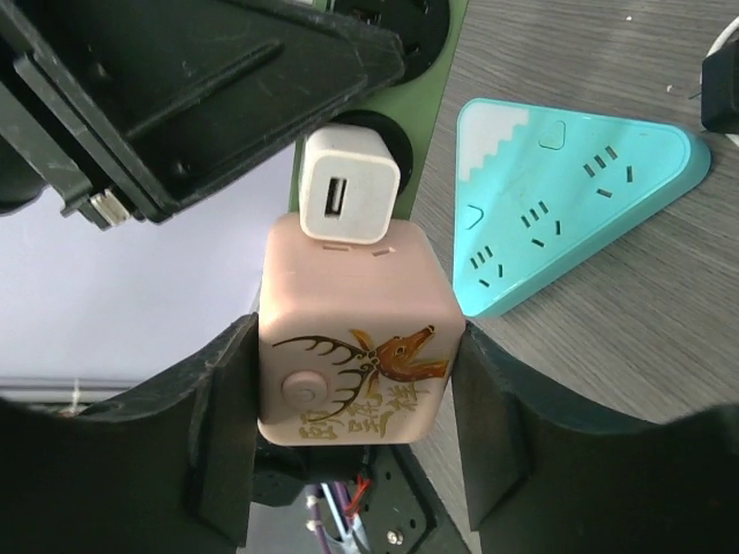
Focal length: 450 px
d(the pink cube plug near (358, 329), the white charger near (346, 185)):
1.6in
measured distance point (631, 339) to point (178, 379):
8.7in
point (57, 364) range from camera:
22.9in
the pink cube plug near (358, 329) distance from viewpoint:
4.6in
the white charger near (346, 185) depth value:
5.0in
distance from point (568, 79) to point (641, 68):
1.8in
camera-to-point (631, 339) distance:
9.0in
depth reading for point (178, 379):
3.4in
